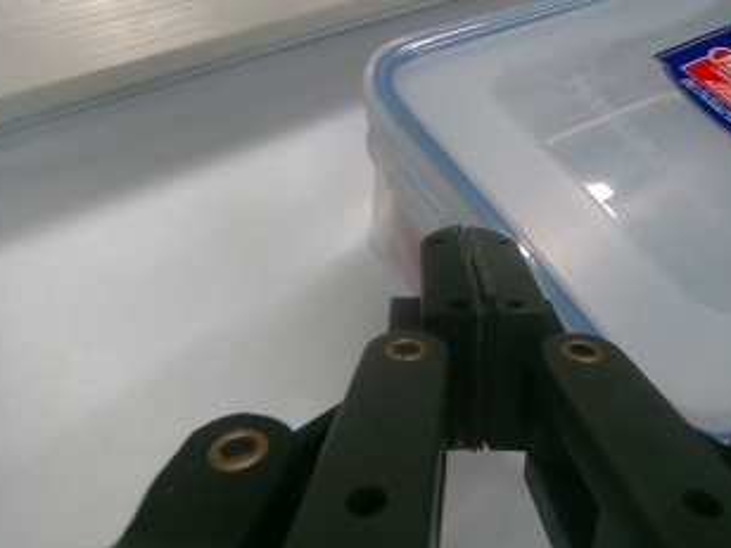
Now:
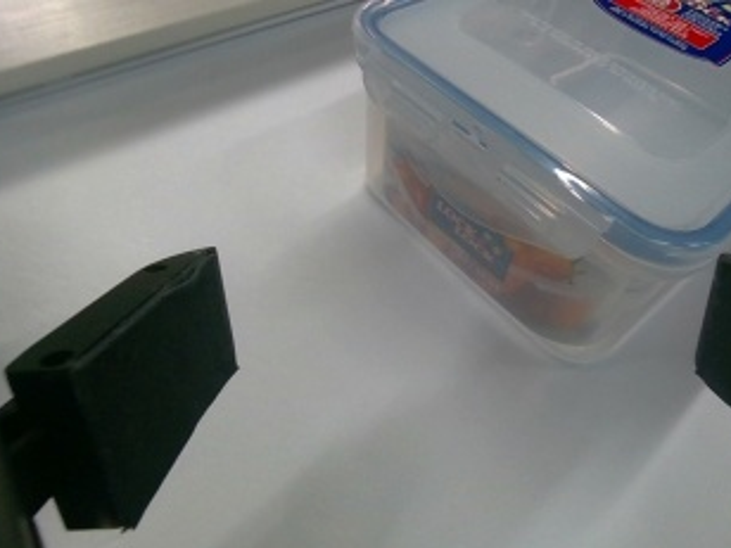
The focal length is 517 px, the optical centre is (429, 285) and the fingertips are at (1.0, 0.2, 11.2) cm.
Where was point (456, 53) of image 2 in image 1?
[485, 130]
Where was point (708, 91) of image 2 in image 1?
out of view
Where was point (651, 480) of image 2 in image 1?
out of view
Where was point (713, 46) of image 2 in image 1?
out of view
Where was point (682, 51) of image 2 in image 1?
out of view
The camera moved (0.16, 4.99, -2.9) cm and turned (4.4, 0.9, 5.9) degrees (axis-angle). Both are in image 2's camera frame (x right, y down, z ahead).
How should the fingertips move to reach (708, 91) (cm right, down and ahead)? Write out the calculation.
Match in image 1: out of view, so can't triangulate
Depth by eye ≈ 15.9 cm
Right of the camera = (x - centre x) × depth / focal length = (708 - 429) × 15.9 / 517 = 8.6 cm
Down from the camera = (y - centre y) × depth / focal length = (91 - 285) × 15.9 / 517 = -6.0 cm
Offset = (right, down, depth) - fingertips = (8.6, -6.0, 15.9) - (1.0, 0.2, 11.2) = (7.6, -6.2, 4.7) cm
Between the fingers? no
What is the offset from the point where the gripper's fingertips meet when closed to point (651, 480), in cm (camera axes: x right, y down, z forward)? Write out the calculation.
Match in image 1: out of view, so can't triangulate
Depth by eye ≈ 14.8 cm
Right of the camera = (x - centre x) × depth / focal length = (651 - 429) × 14.8 / 517 = 6.4 cm
Down from the camera = (y - centre y) × depth / focal length = (480 - 285) × 14.8 / 517 = 5.6 cm
Offset = (right, down, depth) - fingertips = (6.4, 5.6, 14.8) - (1.0, 0.2, 11.2) = (5.4, 5.4, 3.6) cm
Between the fingers? no
